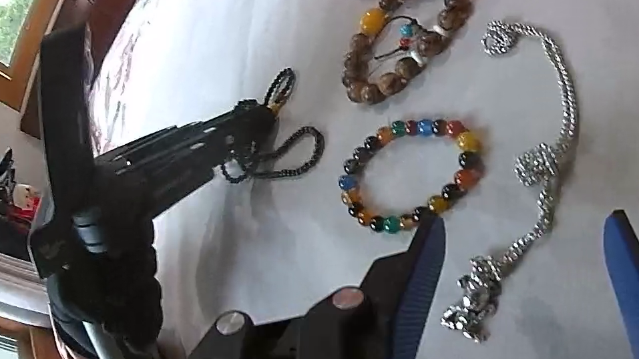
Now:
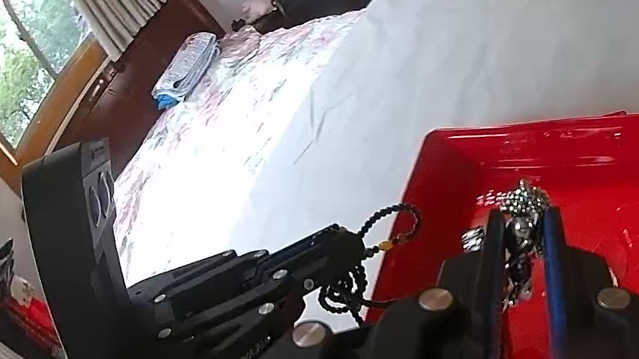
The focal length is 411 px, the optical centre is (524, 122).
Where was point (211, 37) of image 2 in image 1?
out of view
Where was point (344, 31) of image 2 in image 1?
out of view
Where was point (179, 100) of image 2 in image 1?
out of view
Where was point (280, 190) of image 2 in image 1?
out of view
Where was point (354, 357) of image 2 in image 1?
on the gripper
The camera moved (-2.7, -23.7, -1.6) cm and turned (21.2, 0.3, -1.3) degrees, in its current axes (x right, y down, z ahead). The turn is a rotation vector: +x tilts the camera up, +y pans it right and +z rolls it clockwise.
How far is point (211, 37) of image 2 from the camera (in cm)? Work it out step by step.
Match in image 1: out of view, so can't triangulate
Depth by eye ≈ 173.6 cm
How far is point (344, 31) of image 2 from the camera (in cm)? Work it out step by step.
Match in image 1: out of view, so can't triangulate
Depth by eye ≈ 152.6 cm
